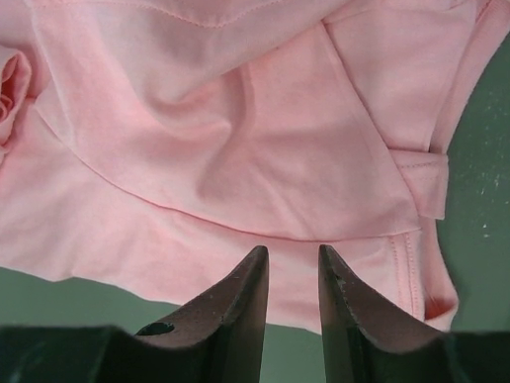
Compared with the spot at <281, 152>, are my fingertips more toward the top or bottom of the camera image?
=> Bottom.
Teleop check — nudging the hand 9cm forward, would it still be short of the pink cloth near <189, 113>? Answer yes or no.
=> No.
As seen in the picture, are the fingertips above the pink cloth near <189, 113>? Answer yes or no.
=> No.
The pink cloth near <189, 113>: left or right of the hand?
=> left
